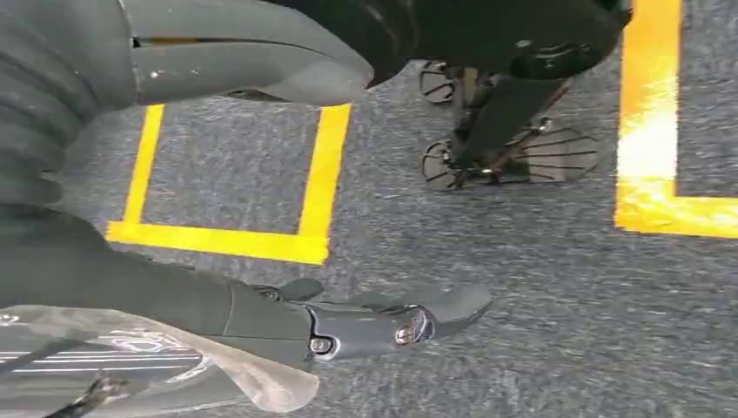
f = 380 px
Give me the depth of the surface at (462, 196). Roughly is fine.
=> ~33 cm
